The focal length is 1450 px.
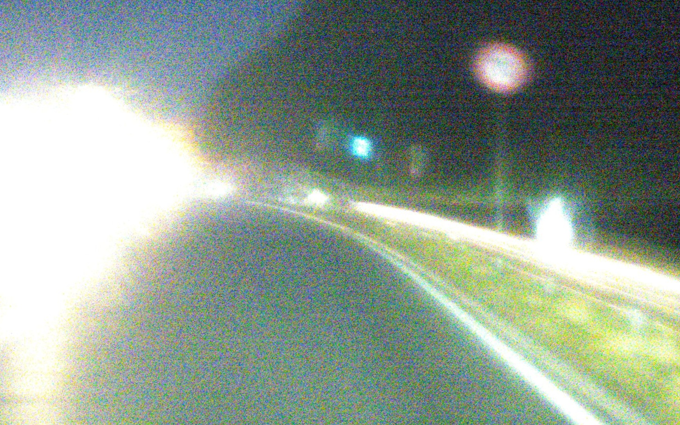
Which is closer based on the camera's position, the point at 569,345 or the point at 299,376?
the point at 299,376

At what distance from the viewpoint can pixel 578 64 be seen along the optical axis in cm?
1903

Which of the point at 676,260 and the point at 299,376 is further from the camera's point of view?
the point at 676,260

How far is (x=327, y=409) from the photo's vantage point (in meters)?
9.54

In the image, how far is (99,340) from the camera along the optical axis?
45.2 feet

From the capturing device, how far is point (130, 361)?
11.9 metres

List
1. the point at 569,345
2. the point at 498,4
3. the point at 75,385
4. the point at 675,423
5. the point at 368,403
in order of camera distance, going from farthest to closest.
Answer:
1. the point at 498,4
2. the point at 569,345
3. the point at 75,385
4. the point at 368,403
5. the point at 675,423

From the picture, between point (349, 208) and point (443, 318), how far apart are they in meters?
3.40

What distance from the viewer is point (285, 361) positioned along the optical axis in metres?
12.1

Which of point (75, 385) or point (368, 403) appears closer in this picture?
point (368, 403)

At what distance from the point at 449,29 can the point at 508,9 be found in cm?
82

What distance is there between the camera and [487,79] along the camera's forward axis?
1917cm

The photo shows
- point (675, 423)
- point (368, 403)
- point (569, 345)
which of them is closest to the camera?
point (675, 423)

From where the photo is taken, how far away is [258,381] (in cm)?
1082

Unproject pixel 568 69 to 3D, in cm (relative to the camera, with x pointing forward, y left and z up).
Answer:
(1892, -297, 185)

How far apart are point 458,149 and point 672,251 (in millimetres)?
4852

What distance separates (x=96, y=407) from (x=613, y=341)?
4266 millimetres

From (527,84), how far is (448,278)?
2.75 m

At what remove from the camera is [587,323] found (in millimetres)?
12956

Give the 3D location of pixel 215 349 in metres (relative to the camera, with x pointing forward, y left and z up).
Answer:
(12.73, 1.09, -1.20)

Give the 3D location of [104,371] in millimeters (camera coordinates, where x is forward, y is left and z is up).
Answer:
(11603, 1880, -1268)

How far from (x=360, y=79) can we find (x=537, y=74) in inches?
91.4

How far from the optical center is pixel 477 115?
63.0 feet
